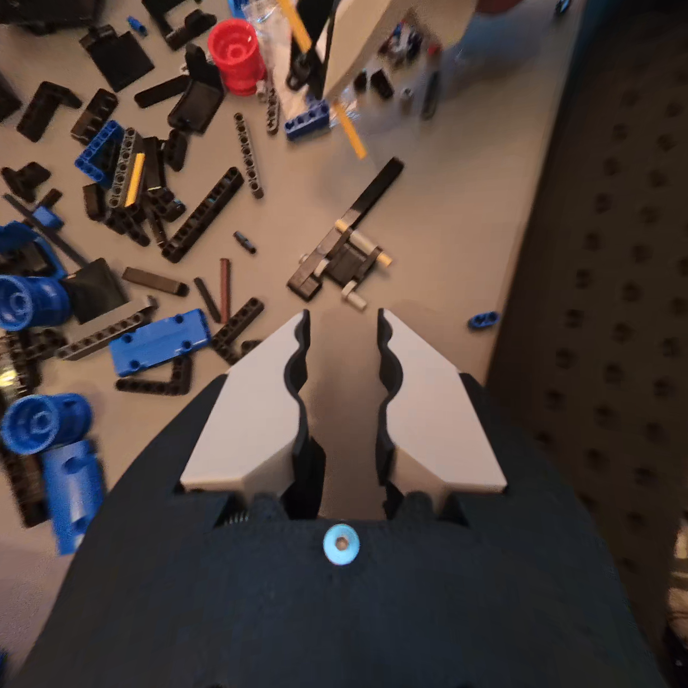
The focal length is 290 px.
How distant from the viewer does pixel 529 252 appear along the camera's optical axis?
16.3 centimetres

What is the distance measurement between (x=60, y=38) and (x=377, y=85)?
0.228 m

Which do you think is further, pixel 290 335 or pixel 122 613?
pixel 290 335

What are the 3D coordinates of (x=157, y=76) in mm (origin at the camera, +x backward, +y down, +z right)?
(-197, -183, -127)

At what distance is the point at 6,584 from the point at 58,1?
0.358 metres

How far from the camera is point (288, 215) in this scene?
0.598 ft

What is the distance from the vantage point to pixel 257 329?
6.89 inches

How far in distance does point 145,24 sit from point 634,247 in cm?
34.2

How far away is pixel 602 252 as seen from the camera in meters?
0.151

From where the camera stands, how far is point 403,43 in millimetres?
191

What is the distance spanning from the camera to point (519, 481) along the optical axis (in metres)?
0.062

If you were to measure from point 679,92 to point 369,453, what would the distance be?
0.859ft

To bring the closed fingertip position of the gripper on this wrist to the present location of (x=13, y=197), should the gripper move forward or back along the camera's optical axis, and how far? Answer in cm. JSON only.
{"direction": "forward", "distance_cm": 3.0}

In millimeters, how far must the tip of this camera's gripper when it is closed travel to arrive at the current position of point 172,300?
110

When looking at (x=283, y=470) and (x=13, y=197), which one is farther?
(x=13, y=197)

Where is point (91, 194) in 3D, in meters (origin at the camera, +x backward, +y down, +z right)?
(-0.181, -0.093, -0.158)

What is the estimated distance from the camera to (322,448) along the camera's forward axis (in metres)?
0.165

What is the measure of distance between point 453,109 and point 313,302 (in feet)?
0.504

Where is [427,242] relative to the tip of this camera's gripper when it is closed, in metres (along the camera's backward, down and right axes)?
(-0.025, -0.047, 0.051)

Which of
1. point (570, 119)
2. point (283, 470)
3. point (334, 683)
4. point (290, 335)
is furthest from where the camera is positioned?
point (570, 119)

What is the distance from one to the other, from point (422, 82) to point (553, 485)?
23.7 cm

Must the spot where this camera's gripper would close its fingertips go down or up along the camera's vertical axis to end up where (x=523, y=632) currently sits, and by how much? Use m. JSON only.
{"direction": "down", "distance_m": 0.056}

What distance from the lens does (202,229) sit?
0.594 ft

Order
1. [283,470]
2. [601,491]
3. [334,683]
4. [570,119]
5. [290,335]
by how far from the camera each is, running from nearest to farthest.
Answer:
[334,683], [283,470], [290,335], [601,491], [570,119]

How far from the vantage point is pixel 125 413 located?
0.563ft

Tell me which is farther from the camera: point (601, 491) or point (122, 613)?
point (601, 491)

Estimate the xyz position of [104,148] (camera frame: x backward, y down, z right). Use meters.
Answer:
(-0.185, -0.126, -0.154)
